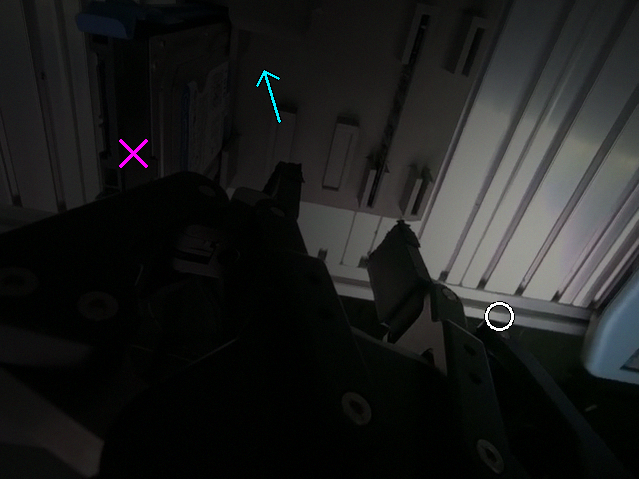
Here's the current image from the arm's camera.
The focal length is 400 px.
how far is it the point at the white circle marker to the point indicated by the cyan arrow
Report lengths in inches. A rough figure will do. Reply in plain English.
It comes to 13 in.
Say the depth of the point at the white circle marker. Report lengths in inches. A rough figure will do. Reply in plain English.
16 in from the camera.
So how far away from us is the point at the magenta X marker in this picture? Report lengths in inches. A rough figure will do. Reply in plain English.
About 6 in.
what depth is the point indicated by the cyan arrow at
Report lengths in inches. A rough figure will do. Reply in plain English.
Maybe 11 in.
